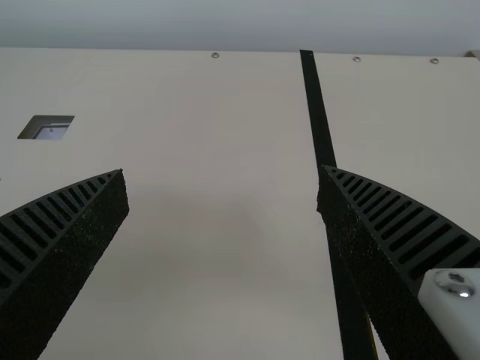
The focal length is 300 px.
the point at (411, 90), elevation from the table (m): 0.000
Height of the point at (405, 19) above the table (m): 0.040
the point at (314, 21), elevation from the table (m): 0.034
